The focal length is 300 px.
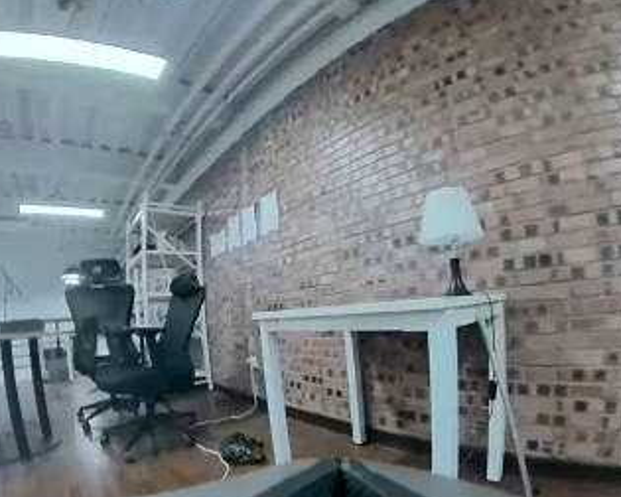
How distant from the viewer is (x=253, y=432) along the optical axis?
1.584 m

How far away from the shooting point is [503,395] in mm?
607

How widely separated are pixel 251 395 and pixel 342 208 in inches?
64.36

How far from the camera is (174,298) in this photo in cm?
204.5

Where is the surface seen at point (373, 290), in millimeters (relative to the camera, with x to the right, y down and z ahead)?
(306, 202, 1413)

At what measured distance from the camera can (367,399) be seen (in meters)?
1.365

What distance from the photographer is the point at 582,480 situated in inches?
23.08

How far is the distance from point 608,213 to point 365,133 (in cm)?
117.1

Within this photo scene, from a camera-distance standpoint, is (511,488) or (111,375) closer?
(511,488)

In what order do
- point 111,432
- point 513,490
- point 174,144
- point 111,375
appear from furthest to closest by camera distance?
point 174,144 > point 111,432 > point 111,375 > point 513,490

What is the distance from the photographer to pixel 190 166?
3.496 meters

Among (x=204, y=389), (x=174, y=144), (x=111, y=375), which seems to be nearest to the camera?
(x=111, y=375)

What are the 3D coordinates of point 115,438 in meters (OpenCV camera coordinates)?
(-1.289, 1.137, 1.496)

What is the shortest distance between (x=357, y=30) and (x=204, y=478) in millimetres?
2537

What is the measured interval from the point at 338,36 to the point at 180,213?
2087 millimetres

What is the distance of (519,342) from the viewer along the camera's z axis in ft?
2.908

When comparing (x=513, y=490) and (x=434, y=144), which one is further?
(x=434, y=144)

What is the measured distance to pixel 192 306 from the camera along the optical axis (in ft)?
5.998

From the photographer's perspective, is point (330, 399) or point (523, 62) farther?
point (330, 399)

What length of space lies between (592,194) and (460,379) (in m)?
0.862

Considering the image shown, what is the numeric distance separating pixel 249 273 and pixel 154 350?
0.941 metres

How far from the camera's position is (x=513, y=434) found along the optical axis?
0.550 metres

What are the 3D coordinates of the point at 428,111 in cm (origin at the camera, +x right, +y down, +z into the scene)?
(52.4, -64.9, 128.3)
